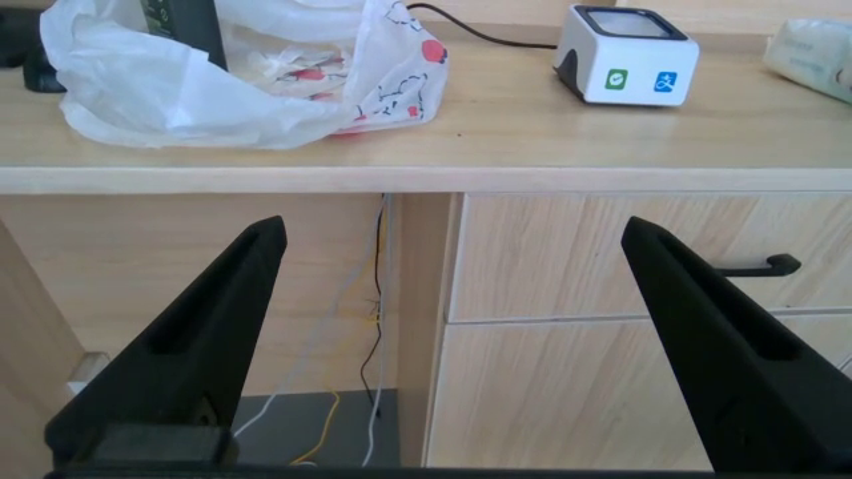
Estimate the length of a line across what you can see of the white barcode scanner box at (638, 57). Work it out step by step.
Actual size ~ 12.4 cm
Opposite edges: (557, 53), (697, 60)
Apparent size = sqrt((697 - 557)**2 + (60 - 53)**2) = 140 px
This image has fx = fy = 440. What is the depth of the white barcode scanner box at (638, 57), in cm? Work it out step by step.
Distance = focal length * actual size / apparent size = 440 * 12.4 / 140 = 39.0 cm
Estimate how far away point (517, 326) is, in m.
0.396
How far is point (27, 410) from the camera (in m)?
0.860
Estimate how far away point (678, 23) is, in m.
0.703
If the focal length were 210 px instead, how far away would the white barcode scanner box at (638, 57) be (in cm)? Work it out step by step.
Distance = focal length * actual size / apparent size = 210 * 12.4 / 140 = 18.6 cm
